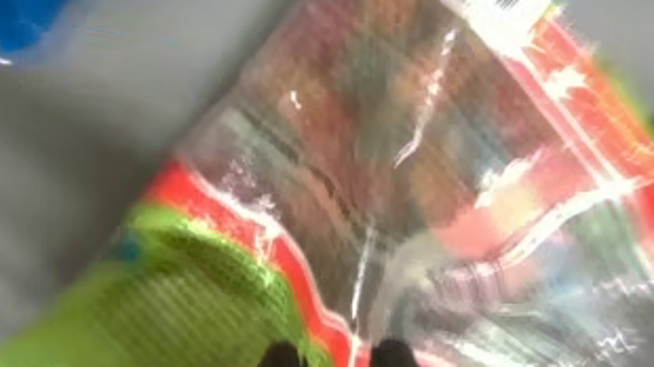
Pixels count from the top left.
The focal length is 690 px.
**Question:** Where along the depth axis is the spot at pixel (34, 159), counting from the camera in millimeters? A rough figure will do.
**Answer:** 189 mm.

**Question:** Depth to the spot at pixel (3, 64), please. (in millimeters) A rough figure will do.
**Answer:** 183 mm.

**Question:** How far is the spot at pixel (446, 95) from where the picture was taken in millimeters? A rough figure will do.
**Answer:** 162 mm.

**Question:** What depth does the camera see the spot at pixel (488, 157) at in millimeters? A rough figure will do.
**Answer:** 163 mm.

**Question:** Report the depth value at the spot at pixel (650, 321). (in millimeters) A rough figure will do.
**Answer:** 178 mm.

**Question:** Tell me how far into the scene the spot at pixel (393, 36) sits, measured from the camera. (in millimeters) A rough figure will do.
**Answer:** 163 mm.

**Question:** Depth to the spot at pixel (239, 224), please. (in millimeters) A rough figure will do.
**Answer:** 155 mm.

